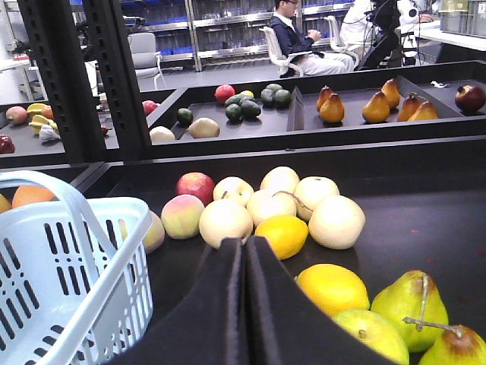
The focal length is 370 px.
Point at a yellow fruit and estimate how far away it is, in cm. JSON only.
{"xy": [285, 232], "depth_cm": 54.8}
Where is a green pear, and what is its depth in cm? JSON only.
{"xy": [412, 296], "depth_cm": 37.7}
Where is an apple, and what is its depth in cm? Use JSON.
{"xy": [196, 184], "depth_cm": 70.9}
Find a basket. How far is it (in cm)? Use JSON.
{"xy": [58, 300], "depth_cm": 51.4}
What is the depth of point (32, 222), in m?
0.477
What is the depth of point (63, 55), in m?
0.813
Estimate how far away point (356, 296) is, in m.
0.418
